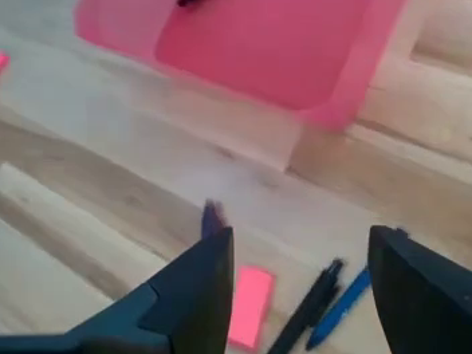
[request] In a left-right flipped copy of this picture, which side would the blue pen near (338,307) be on relative to the pink eraser near (251,306), left or right?
[reply] Left
[request] If the blue pen near (338,307) drifted to the right in the image, would it gain clearance from the pink eraser near (251,306)?
[reply] Yes
